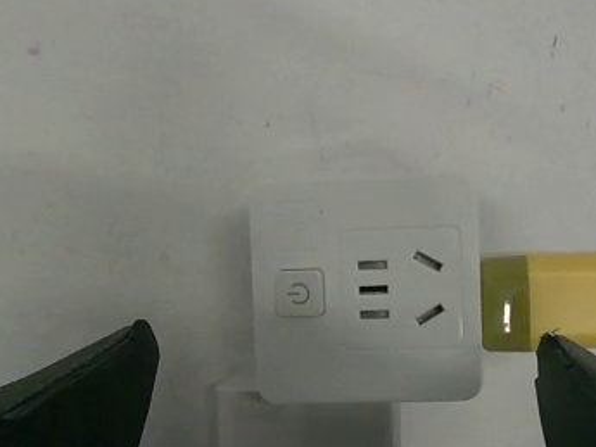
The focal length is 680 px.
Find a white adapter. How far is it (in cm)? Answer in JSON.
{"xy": [367, 264], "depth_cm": 17.3}
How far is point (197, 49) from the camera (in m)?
0.21
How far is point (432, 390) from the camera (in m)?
0.17
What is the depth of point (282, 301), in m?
0.17
